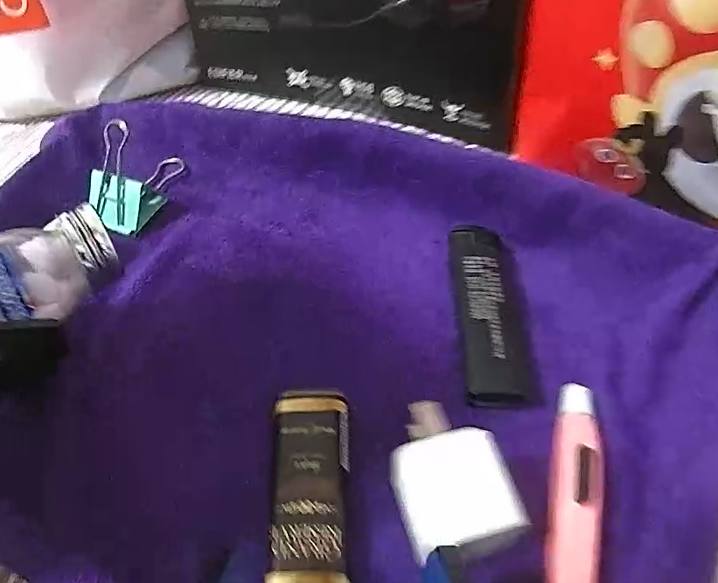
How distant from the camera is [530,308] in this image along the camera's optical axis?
198mm

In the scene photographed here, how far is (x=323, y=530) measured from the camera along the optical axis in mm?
135

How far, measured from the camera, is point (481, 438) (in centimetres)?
13.7

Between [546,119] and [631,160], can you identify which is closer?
[631,160]

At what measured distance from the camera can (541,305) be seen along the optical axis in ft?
0.654

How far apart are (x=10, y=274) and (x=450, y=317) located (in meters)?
0.155

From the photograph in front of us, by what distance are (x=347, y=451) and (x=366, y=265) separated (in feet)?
0.282

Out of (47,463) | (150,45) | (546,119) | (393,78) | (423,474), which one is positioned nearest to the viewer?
(423,474)

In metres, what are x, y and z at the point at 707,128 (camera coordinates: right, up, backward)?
(0.145, 0.079, -0.187)

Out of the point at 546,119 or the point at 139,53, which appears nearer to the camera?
the point at 546,119

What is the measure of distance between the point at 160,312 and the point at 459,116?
0.606ft

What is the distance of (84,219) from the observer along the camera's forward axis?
164 mm

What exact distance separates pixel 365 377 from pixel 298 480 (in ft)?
0.155

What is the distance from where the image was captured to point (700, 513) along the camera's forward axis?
117 mm

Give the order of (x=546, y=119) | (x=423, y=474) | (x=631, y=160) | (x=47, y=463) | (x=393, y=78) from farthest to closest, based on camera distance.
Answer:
(x=393, y=78) > (x=546, y=119) > (x=631, y=160) > (x=47, y=463) > (x=423, y=474)

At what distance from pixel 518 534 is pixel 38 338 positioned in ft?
0.503

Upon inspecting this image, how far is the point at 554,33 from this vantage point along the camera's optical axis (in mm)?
215

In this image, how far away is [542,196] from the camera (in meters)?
0.208

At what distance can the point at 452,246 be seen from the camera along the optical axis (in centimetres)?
21.3

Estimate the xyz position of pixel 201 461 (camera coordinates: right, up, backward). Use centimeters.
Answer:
(-5.1, -5.4, -16.2)

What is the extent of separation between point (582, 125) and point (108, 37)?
0.946 feet

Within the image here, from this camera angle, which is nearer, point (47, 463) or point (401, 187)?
point (47, 463)

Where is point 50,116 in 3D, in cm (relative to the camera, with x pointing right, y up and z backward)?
(-24.2, 15.7, -37.3)
